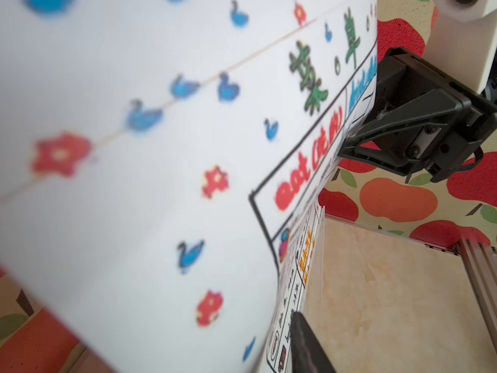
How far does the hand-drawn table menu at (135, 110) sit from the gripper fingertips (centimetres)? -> 8.4 cm
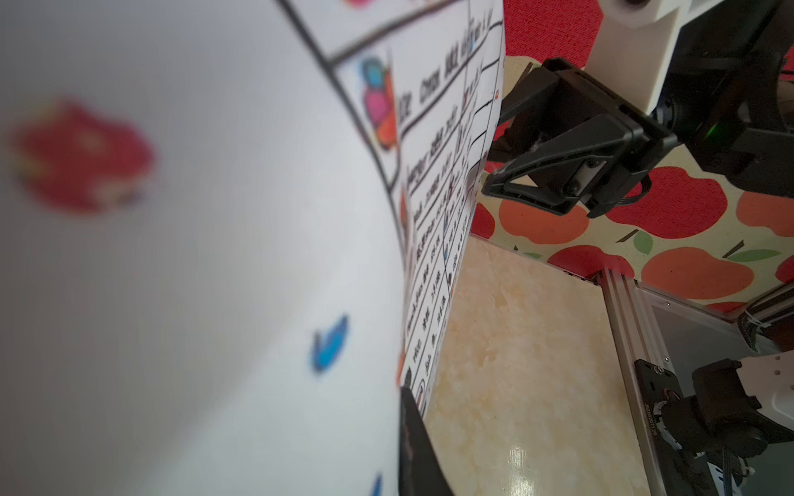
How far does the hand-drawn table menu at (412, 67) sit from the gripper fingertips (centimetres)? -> 9.2 cm
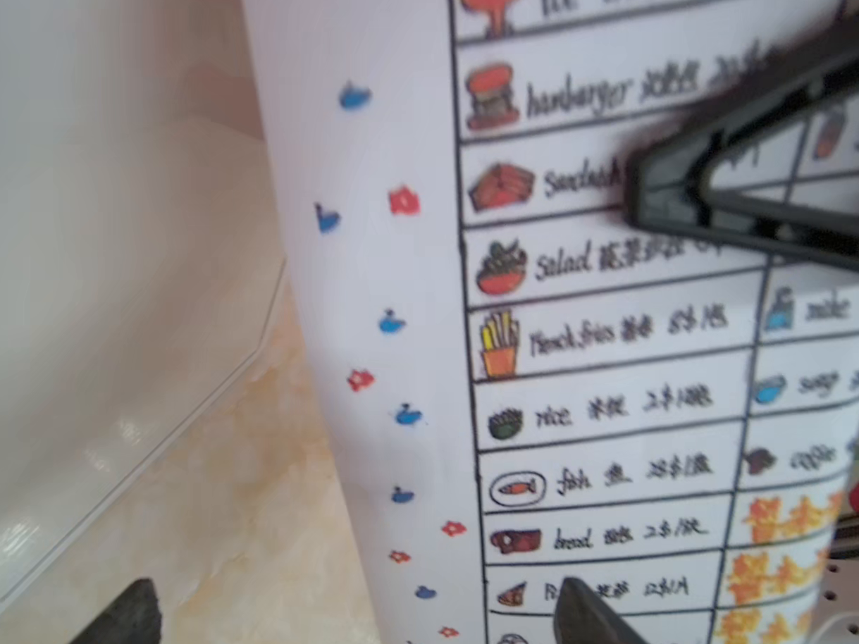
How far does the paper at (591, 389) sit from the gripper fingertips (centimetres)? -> 7.3 cm
